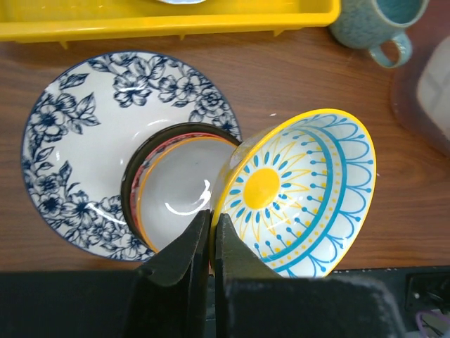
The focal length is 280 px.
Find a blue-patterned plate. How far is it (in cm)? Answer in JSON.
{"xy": [93, 116], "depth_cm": 26.7}
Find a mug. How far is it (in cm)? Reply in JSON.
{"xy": [368, 24], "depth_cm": 32.8}
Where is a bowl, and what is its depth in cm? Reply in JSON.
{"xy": [294, 188], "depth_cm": 20.0}
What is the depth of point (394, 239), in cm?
47.8
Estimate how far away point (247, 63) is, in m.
0.359
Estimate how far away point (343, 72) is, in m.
0.406
